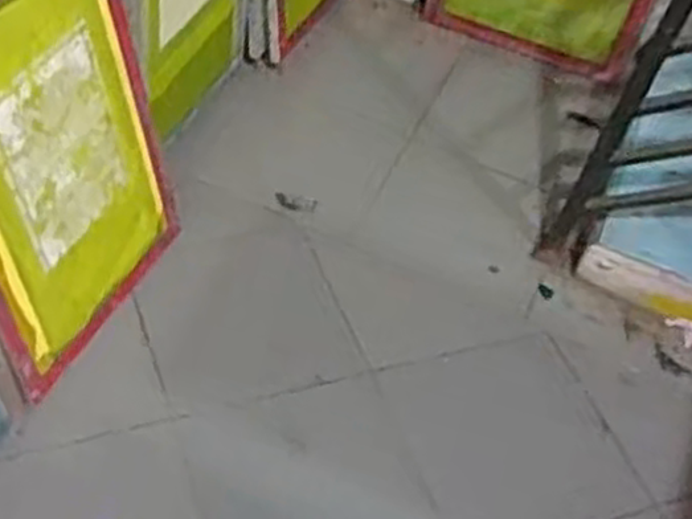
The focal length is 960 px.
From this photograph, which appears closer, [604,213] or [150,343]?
[150,343]

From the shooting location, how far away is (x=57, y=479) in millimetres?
1733

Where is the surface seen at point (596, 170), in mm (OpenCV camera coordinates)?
(550, -199, 2249)

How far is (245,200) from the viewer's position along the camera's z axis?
7.462 ft

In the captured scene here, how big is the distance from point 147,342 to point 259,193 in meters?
0.54

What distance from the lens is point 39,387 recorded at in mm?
1767

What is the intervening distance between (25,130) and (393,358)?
0.93m

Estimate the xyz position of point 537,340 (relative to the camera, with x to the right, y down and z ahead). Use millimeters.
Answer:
(411, 180, 2170)

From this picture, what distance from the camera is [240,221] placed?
2.24 meters

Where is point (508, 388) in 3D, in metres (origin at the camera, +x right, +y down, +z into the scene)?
(0.339, 0.278, 2.107)

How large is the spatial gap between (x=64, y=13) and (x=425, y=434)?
1.10m

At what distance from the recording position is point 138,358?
1906mm

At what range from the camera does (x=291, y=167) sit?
7.865ft

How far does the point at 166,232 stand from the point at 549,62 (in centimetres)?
133.7

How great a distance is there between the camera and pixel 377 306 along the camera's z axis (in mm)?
2191

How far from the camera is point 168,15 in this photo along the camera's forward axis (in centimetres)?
208.2

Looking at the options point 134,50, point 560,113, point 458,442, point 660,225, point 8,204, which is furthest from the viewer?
point 560,113

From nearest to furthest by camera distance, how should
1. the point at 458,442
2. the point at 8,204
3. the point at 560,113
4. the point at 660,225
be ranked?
the point at 8,204
the point at 458,442
the point at 660,225
the point at 560,113

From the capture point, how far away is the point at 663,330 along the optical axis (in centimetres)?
227.4

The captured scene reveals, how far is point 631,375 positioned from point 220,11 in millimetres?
1261

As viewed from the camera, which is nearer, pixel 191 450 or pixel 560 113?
pixel 191 450

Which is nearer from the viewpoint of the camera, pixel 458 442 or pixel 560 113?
pixel 458 442

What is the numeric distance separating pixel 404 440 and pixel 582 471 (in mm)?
359
